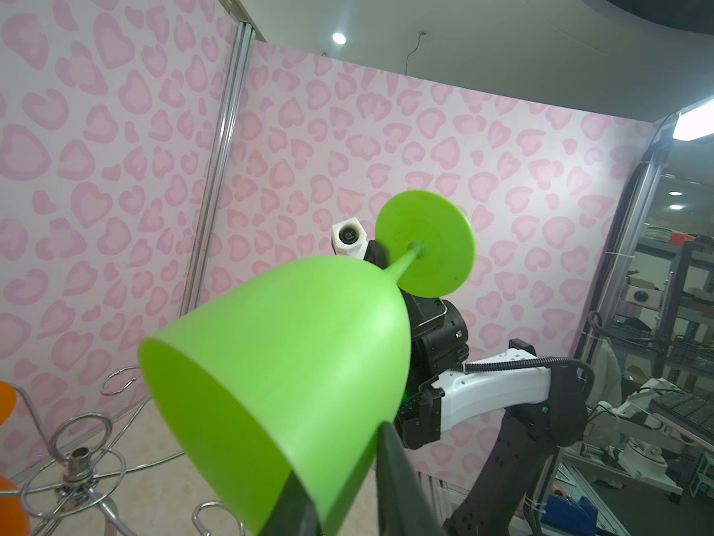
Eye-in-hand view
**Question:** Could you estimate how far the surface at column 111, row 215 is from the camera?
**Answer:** 57.7 centimetres

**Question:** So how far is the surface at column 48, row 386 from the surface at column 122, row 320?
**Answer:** 15.9 centimetres

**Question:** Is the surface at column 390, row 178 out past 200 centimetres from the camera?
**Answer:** no

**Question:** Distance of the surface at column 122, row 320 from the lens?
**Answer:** 65.8 centimetres

